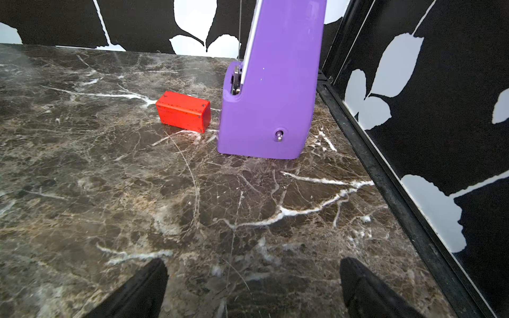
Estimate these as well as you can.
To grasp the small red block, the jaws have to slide left.
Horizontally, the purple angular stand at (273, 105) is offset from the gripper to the right.
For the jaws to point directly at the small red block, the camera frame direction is up.
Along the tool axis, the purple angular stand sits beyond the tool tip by 4.6 inches.
